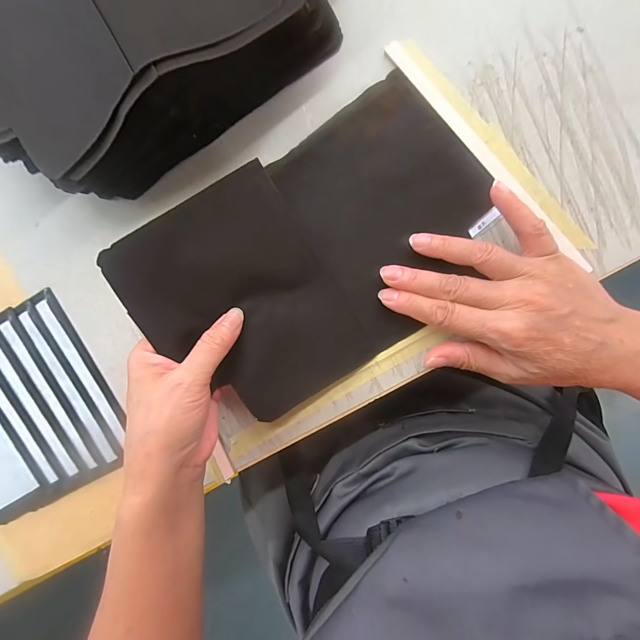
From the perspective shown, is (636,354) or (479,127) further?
(479,127)

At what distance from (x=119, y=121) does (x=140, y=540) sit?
264 millimetres

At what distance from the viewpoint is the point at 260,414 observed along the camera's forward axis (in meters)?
0.270

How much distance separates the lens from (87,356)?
305 mm

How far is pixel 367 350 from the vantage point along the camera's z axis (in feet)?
0.891

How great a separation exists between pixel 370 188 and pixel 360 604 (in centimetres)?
27.4

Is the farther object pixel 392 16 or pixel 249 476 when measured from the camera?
pixel 249 476

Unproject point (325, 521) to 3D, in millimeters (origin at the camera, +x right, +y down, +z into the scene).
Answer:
(5, 192, 321)

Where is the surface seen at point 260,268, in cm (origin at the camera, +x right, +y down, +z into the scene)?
(-4.5, -3.9, 25.3)

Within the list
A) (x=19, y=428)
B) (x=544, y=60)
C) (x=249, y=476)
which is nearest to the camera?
(x=544, y=60)

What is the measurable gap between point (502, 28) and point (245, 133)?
0.198 metres

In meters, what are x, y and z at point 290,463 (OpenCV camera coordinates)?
(-0.033, 0.160, 0.376)

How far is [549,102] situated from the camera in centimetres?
23.9

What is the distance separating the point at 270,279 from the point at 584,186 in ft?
0.778

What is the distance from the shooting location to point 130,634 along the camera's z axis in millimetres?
208

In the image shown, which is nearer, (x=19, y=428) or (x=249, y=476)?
(x=19, y=428)

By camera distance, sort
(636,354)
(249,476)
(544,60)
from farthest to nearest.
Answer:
1. (249,476)
2. (544,60)
3. (636,354)

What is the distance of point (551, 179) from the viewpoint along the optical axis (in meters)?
0.244

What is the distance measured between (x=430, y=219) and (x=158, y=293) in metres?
0.203

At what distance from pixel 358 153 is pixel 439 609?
0.291 metres

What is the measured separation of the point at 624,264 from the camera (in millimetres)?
244

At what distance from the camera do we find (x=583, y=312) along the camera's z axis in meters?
0.216

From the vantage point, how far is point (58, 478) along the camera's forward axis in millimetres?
317
